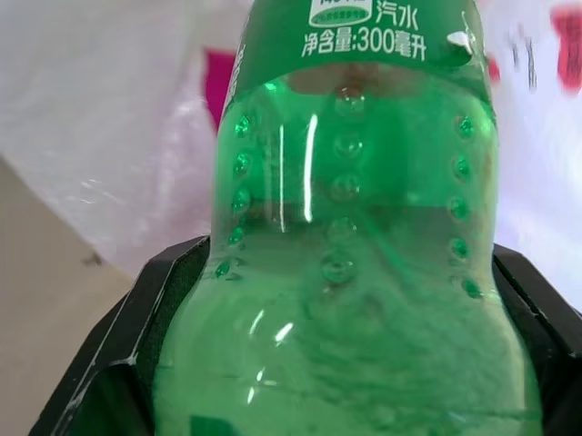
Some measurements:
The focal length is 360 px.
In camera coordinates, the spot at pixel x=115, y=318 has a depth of 65 millimetres.
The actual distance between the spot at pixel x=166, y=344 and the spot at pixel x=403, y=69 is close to 67 millimetres.
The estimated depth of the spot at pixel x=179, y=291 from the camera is 74 millimetres.
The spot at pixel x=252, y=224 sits 70 millimetres from the camera.
